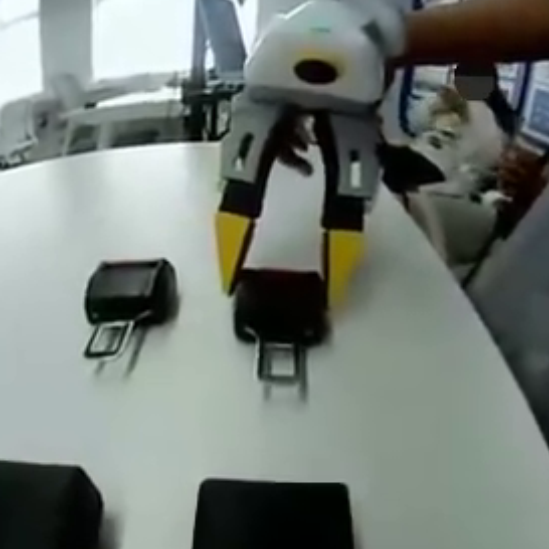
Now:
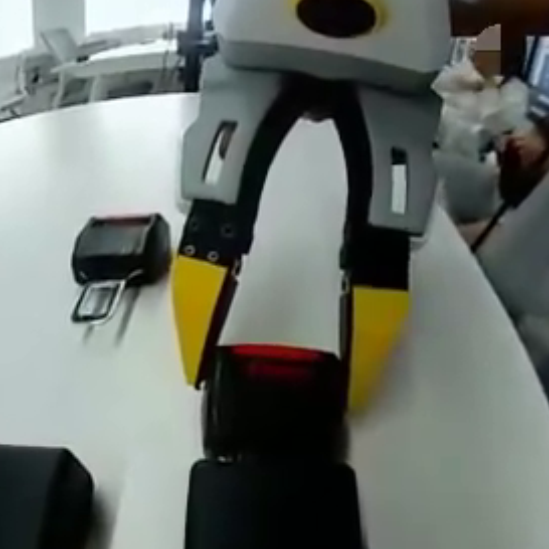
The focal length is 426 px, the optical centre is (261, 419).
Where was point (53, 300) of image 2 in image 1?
[65, 337]
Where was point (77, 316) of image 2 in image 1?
[89, 352]
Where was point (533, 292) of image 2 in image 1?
[523, 323]
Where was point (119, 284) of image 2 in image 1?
[129, 324]
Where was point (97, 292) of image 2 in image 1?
[108, 331]
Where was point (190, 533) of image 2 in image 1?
[194, 539]
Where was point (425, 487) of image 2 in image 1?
[419, 505]
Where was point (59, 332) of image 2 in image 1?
[71, 367]
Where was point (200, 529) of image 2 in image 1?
[203, 535]
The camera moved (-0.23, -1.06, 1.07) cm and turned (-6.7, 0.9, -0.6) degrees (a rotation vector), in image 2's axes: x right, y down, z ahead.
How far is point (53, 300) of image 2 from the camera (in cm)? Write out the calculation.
In image 1: (65, 337)
Lens distortion: too large to triangulate
Depth by eye ~ 21.2 cm
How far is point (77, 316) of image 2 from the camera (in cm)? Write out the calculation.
In image 1: (89, 352)
Lens distortion: too large to triangulate
Depth by eye ~ 20.2 cm
